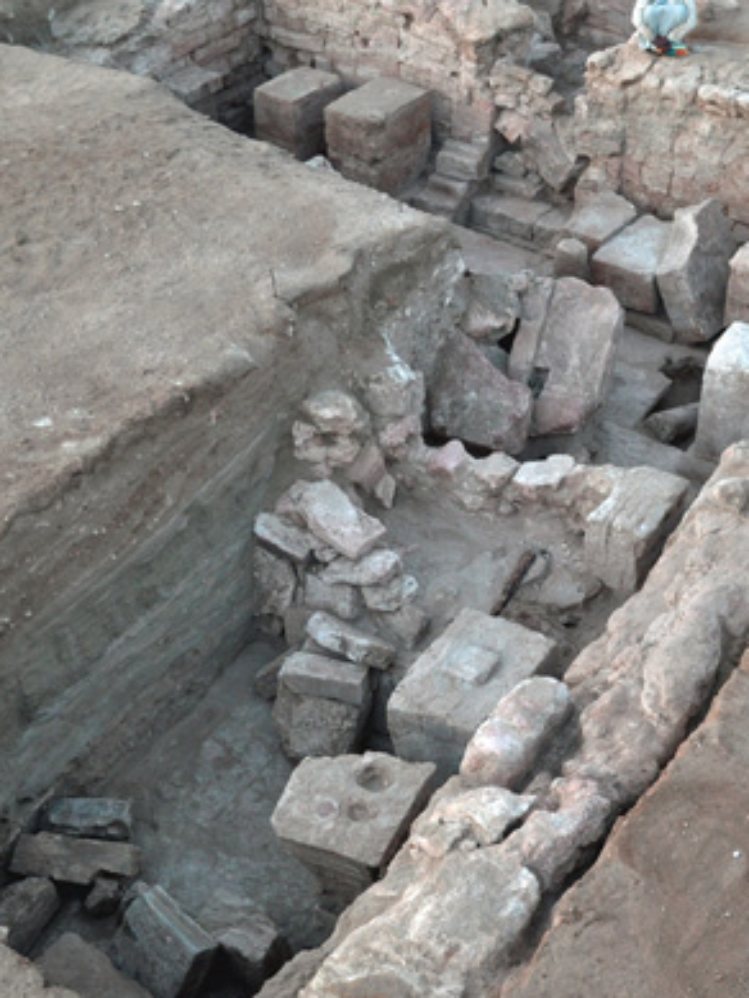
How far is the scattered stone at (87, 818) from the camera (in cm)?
536.3
